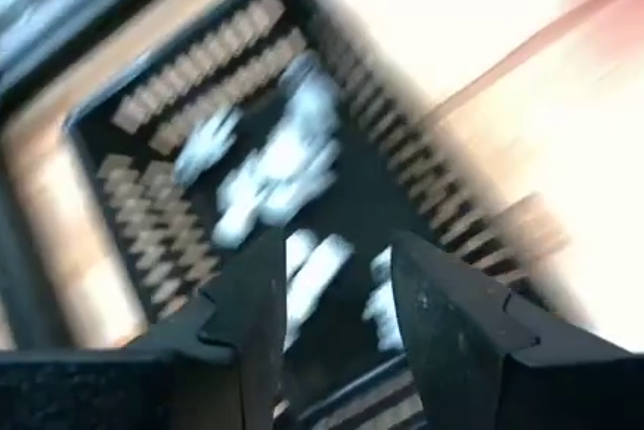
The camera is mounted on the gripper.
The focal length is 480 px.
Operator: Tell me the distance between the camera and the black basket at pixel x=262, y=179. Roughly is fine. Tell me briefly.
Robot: Roughly 20 centimeters.
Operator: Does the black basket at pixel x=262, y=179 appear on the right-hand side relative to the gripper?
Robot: No.
